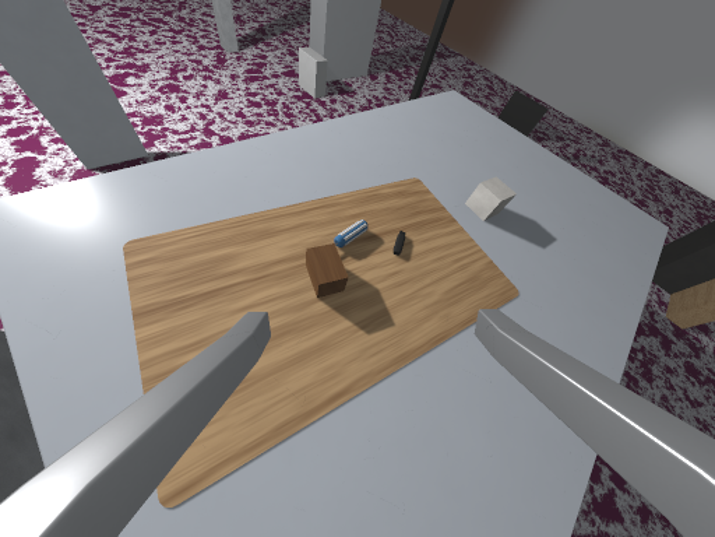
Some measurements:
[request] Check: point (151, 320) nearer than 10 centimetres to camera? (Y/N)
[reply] N.
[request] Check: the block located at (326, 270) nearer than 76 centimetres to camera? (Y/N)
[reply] Y.
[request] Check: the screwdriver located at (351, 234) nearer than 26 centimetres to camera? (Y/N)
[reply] N.
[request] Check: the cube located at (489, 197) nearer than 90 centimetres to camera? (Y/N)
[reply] Y.
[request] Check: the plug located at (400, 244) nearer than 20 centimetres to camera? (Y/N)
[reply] N.
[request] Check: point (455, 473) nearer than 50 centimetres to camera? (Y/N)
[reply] Y.
